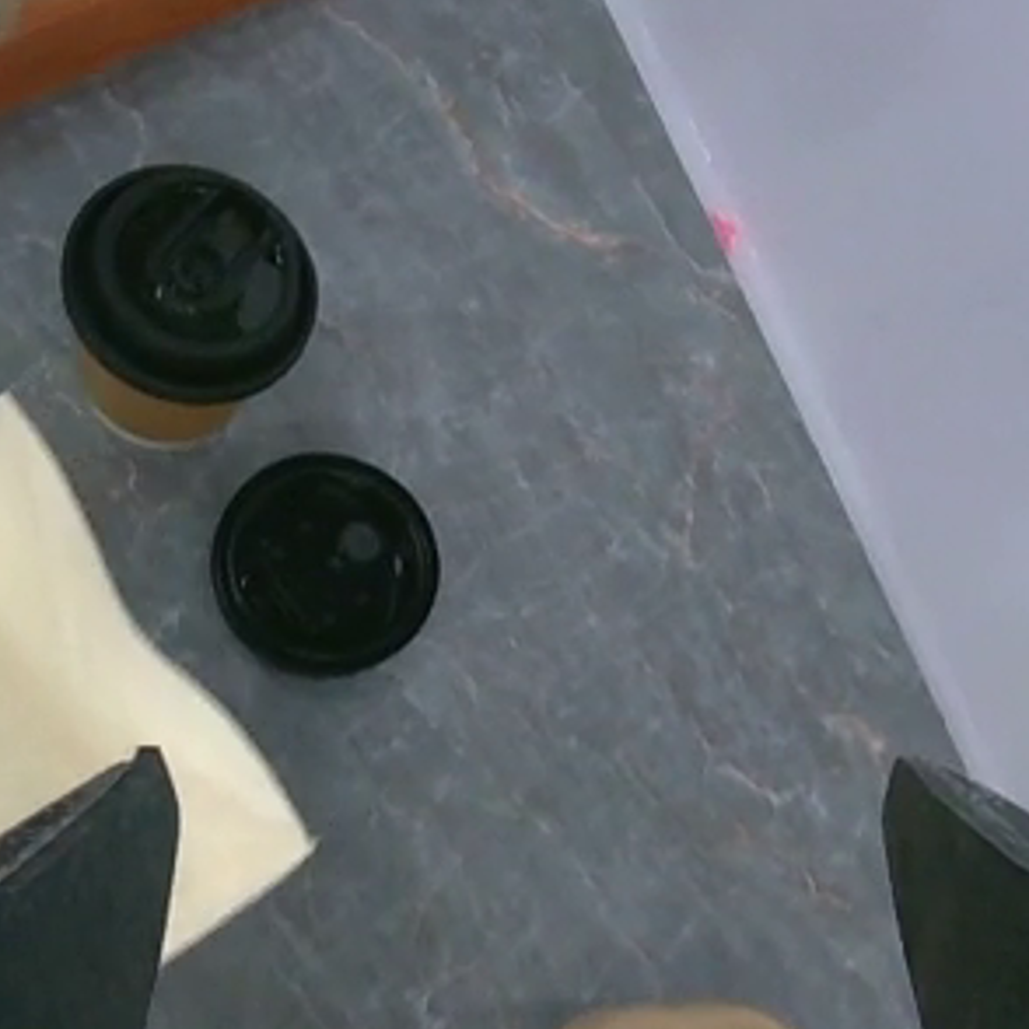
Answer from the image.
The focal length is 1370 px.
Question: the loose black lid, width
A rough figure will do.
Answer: 91 millimeters

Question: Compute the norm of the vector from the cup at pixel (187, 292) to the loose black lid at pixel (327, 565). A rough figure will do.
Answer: 132 millimeters

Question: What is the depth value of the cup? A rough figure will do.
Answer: 471 millimeters

